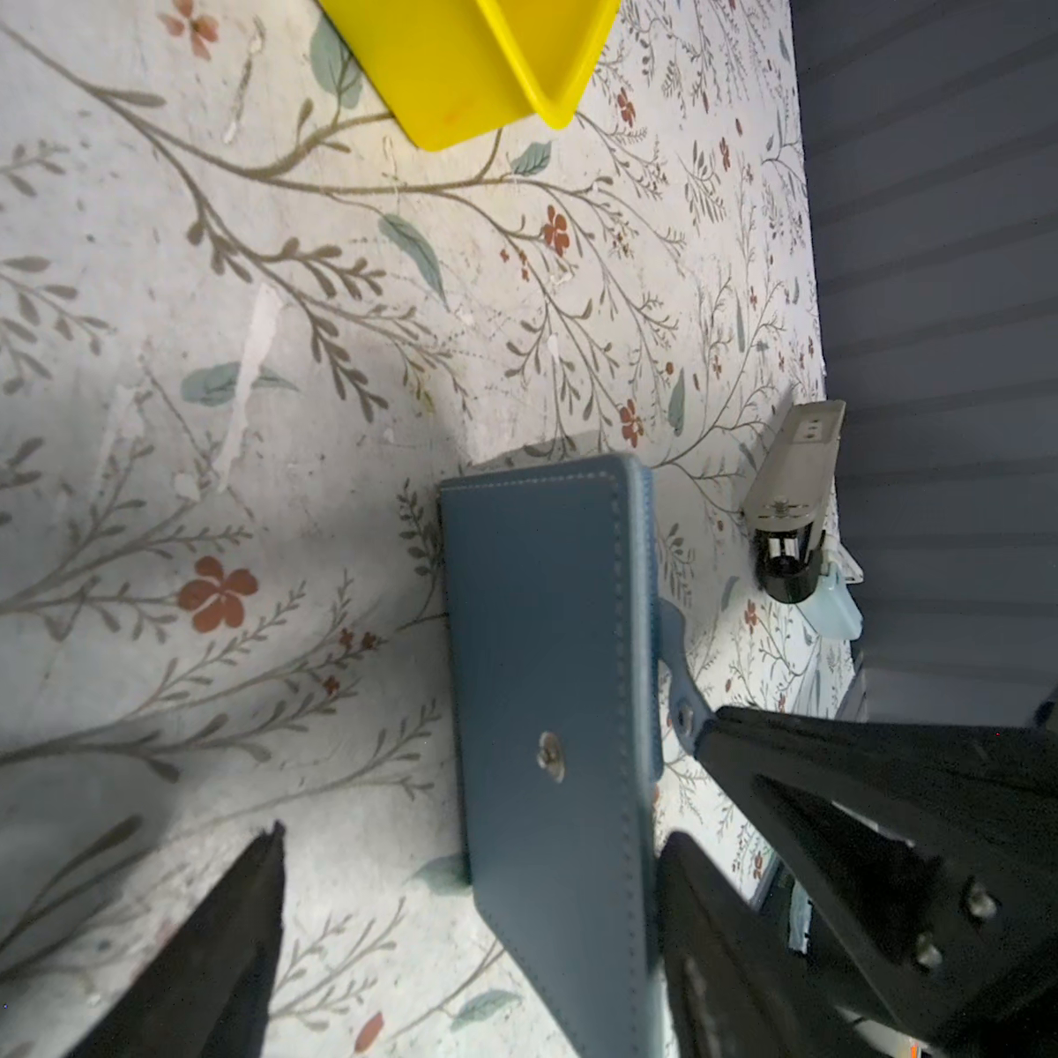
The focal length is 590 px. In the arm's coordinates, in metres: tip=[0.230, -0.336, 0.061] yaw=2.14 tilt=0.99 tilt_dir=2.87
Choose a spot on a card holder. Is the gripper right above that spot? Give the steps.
Card holder: at (545, 642)
Where the gripper would land: (307, 806)
Gap right in the image ≈ 0.023 m
Gap up in the image ≈ 0.032 m
Image right, in the arm's axes = (cos(yaw), sin(yaw)) = (cos(2.14), sin(2.14)) = (-0.539, 0.842)
Image up, in the arm's axes = (-sin(yaw), cos(yaw)) = (-0.842, -0.539)
Move = gap right * image right + gap up * image up = 0.023 * (-0.539, 0.842) + 0.032 * (-0.842, -0.539) = (-0.039, 0.002) m
Goal = tip + move = (0.230, -0.336) + (-0.039, 0.002) = (0.191, -0.334) m
Distance to move = sqrt((-0.039)^2 + 0.002^2) = 0.039 m
Lined up (within 0.02 m)? 0.039 >= 0.02, so no
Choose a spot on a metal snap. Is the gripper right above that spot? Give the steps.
Metal snap: at (552, 760)
Where the gripper would land: (307, 806)
Gap right in the image ≈ 0.026 m
Gap up in the image ≈ 0.011 m
Image right, in the arm's axes = (cos(yaw), sin(yaw)) = (cos(2.14), sin(2.14)) = (-0.539, 0.842)
Image up, in the arm's axes = (-sin(yaw), cos(yaw)) = (-0.842, -0.539)
Move = gap right * image right + gap up * image up = 0.026 * (-0.539, 0.842) + 0.011 * (-0.842, -0.539) = (-0.023, 0.016) m
Goal = tip + move = (0.230, -0.336) + (-0.023, 0.016) = (0.207, -0.320) m
Distance to move = sqrt((-0.023)^2 + 0.016^2) = 0.028 m
Lined up (within 0.02 m)? 0.028 >= 0.02, so no
